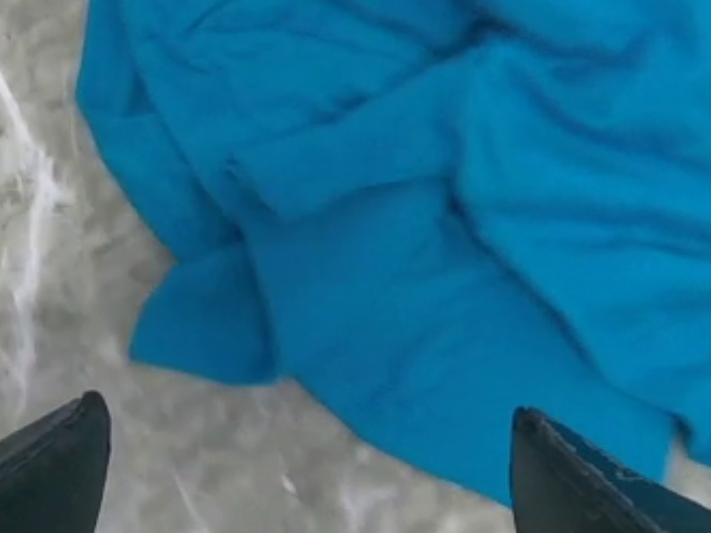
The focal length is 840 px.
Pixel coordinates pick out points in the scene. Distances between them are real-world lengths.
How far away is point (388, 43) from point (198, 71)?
76 millimetres

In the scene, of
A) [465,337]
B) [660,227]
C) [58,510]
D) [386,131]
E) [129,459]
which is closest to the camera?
[58,510]

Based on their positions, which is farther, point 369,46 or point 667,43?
point 667,43

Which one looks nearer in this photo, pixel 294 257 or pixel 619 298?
pixel 294 257

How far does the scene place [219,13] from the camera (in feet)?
0.965

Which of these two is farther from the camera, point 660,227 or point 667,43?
point 660,227

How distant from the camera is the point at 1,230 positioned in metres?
0.268

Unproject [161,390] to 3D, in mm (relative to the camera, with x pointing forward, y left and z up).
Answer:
(286, 67, -43)

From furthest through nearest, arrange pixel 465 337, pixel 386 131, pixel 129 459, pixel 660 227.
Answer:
pixel 660 227 > pixel 465 337 > pixel 386 131 > pixel 129 459

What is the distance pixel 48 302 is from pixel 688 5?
0.271 meters

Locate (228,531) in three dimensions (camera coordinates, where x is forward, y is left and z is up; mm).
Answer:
(293, 46, -95)

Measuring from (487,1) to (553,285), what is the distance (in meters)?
0.112

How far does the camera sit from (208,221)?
290 mm

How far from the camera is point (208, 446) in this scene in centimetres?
29.2

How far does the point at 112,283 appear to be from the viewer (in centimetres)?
28.2

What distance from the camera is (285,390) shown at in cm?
30.6

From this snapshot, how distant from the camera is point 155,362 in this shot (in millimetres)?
283

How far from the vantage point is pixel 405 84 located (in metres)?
0.316

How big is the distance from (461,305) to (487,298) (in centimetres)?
1.3

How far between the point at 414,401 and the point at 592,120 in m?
0.131

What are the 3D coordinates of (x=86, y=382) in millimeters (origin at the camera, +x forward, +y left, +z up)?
(276, 90, -39)

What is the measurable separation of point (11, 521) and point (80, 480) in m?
0.028

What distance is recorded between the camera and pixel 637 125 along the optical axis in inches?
13.48
